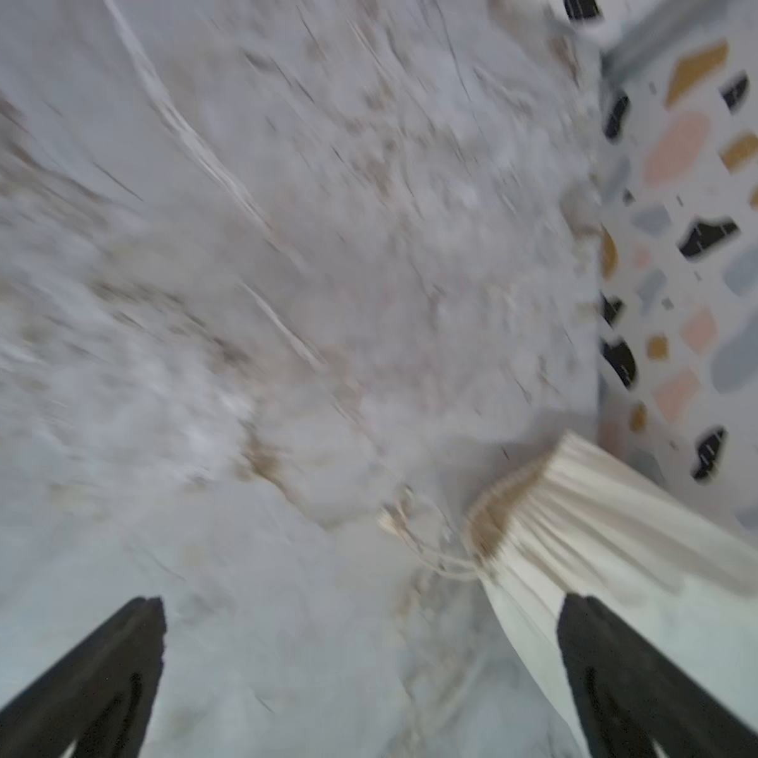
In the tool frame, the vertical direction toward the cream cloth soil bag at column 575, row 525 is down.
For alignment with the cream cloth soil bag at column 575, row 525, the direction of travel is right.
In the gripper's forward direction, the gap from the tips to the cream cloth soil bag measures 13.4 centimeters.
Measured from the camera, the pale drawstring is 28.5 centimeters away.
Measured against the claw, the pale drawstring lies right.
